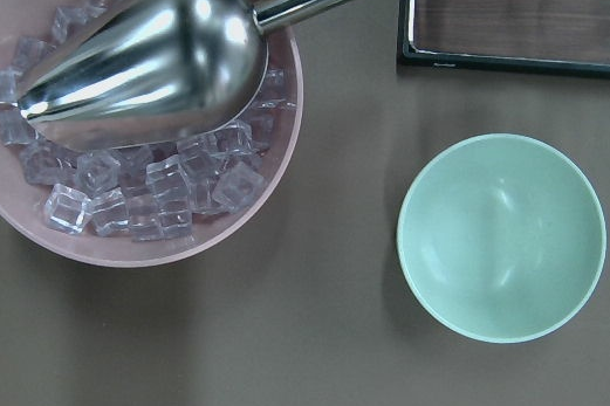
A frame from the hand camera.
Hey, how wide's the green bowl at <502, 224>? No need to be exact. Reply in plain English.
Answer:
To fit around the green bowl at <502, 224>, the fingers should spread 134 mm.
Camera distance of the green bowl at <502, 224>? No need to be exact. Reply in plain English.
Answer:
Measured from the camera, the green bowl at <502, 224> is 397 mm away.
